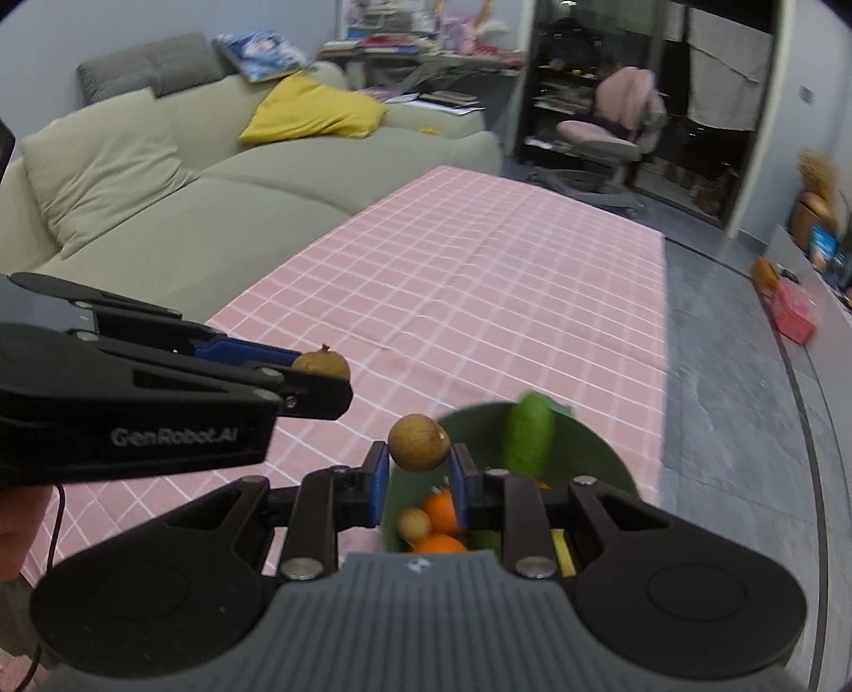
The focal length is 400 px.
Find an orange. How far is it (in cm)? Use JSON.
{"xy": [433, 544], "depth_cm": 26.8}
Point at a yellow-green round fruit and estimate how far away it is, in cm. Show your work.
Location: (418, 443)
Edge pixels: (397, 464), (437, 424)
Apparent size = √((437 - 397)² + (464 - 424)²) = 57 px
Real size ≈ 2.0 cm
Depth = focal length · real size / apparent size = 400 · 2.0 / 57 = 14.0 cm
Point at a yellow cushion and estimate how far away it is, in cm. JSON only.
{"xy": [300, 106], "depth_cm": 111.5}
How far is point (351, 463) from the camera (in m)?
0.36
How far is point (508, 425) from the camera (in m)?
0.30
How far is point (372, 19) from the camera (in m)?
1.51
